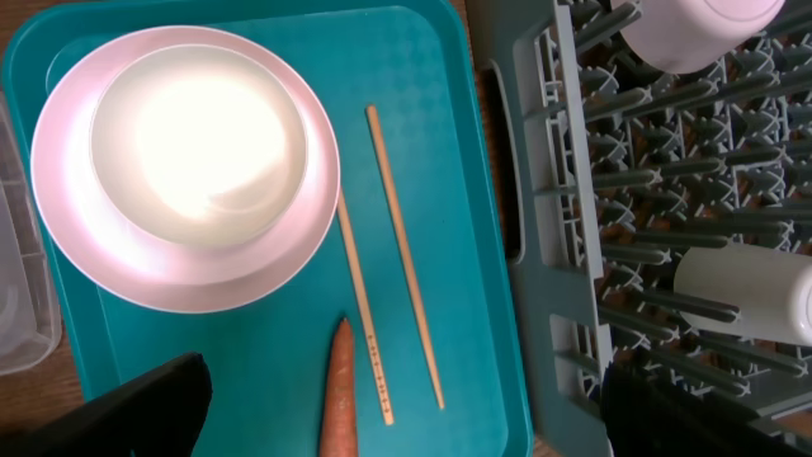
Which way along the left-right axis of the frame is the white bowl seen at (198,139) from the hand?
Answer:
left
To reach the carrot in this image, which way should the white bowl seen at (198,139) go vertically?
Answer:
down
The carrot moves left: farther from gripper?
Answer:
yes
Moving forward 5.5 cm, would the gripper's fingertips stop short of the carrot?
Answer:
yes
